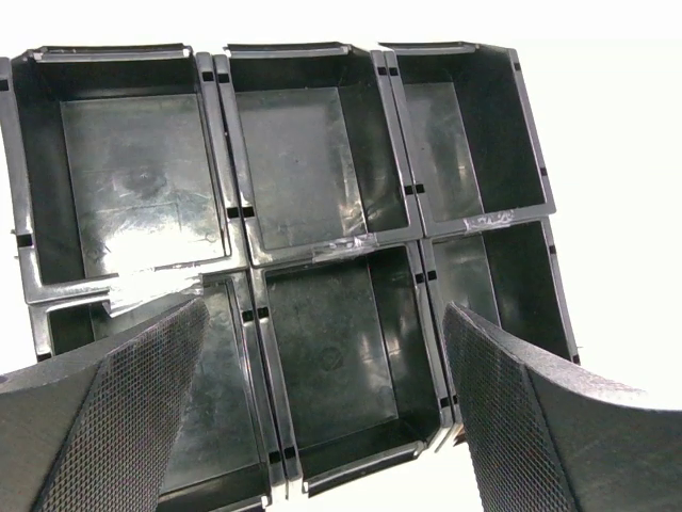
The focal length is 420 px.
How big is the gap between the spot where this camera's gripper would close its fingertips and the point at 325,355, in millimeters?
205

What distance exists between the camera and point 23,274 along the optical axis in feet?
0.726

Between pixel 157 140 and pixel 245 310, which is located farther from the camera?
pixel 157 140

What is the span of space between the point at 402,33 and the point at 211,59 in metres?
0.210

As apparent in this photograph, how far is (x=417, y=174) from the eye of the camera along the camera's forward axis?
0.295 meters

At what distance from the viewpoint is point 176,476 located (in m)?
0.300

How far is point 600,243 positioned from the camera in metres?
0.442

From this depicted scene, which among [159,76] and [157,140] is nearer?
[159,76]

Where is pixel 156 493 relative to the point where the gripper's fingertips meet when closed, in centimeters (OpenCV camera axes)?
(-4.4, 4.6, -3.6)

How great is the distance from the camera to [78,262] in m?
0.288

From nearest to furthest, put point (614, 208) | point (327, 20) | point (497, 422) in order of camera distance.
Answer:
point (497, 422)
point (327, 20)
point (614, 208)

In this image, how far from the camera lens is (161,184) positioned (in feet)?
1.050

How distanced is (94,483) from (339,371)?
0.271 meters

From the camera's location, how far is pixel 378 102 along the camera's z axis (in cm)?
30.0

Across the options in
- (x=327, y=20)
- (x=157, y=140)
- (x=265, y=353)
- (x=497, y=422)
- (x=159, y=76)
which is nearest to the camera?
(x=497, y=422)

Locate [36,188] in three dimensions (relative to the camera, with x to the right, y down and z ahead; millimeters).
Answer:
(-177, -41, 240)

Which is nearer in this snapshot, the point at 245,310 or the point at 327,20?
the point at 245,310

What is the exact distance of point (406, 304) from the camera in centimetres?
30.1

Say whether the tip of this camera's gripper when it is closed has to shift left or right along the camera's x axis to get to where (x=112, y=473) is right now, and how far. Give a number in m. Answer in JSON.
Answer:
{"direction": "left", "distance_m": 0.044}

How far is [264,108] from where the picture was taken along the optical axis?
351mm

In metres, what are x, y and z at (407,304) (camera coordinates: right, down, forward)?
(0.049, 0.033, 0.301)

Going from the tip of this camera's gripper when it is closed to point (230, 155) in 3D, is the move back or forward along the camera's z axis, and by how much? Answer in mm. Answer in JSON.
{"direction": "forward", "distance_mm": 111}

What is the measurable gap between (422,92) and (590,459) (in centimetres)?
38.0

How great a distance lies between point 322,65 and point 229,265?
188mm

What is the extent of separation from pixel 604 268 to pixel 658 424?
46.1 cm

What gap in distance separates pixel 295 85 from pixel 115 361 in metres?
0.314

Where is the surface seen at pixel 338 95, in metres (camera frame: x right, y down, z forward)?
(-0.001, -0.145, 0.369)
